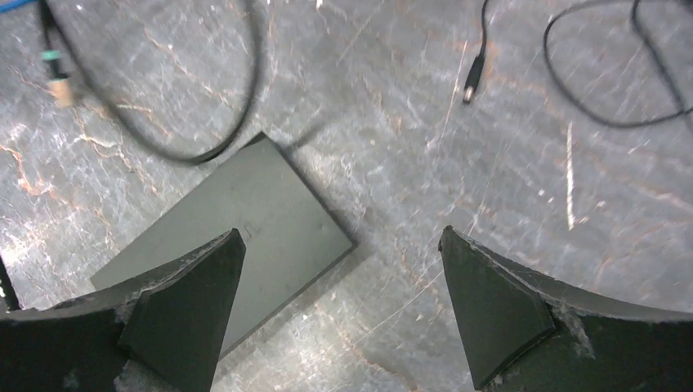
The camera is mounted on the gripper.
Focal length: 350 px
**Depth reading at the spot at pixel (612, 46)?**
Close to 9.1 inches.

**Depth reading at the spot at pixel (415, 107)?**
Close to 9.8 inches.

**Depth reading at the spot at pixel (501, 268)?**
Close to 3.9 inches.

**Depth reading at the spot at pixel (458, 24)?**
Close to 9.9 inches.

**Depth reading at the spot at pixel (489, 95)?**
Close to 9.5 inches.

